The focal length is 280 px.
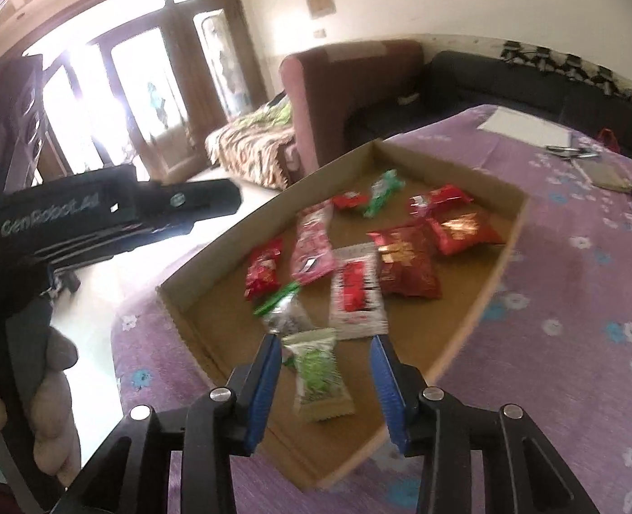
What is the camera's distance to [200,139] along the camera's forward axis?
2677mm

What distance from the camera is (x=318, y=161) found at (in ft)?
4.573

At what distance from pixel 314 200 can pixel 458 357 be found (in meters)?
0.213

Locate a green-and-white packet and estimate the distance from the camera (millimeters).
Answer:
(319, 374), 153 millimeters

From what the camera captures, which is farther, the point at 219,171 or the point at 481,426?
the point at 219,171

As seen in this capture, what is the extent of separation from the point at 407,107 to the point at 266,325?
1491 mm

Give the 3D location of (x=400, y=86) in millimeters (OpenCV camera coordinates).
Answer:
(486, -1007, 1358)

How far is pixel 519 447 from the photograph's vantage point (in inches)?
1.74

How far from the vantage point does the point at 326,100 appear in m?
1.190

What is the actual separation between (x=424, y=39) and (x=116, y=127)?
2699mm

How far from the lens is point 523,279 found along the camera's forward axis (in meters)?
0.187

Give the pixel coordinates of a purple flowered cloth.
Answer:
[588,365]

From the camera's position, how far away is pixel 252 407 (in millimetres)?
71

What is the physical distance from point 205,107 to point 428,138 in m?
2.932

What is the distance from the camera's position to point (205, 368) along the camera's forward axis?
0.496ft

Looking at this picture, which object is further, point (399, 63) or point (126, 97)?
point (126, 97)

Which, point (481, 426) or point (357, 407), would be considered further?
point (357, 407)

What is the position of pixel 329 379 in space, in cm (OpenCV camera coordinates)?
(0.7, 7.1, 15.0)

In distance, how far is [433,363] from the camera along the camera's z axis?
0.159 meters
